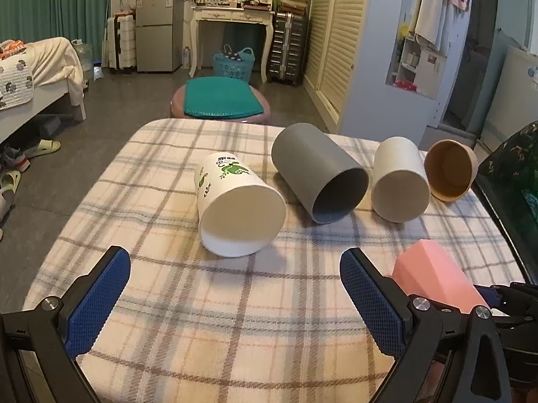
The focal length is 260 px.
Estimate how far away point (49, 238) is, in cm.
76.7
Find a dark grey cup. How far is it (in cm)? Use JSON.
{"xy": [326, 179], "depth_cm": 21.6}
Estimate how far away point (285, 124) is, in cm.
166.7
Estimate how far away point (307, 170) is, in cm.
23.8
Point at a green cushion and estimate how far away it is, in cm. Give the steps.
Pixel: (209, 96)
Edges: (184, 96), (256, 98)
Span in pixels = √((256 - 184)² + (98 - 96)²) = 72 px
Actual span ≈ 18.5 cm
Depth = focal length × actual span / span in pixels = 260 × 18.5 / 72 = 66.8 cm
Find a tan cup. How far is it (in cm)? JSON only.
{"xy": [449, 164], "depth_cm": 32.5}
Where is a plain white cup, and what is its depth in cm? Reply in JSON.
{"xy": [401, 190], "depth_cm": 23.5}
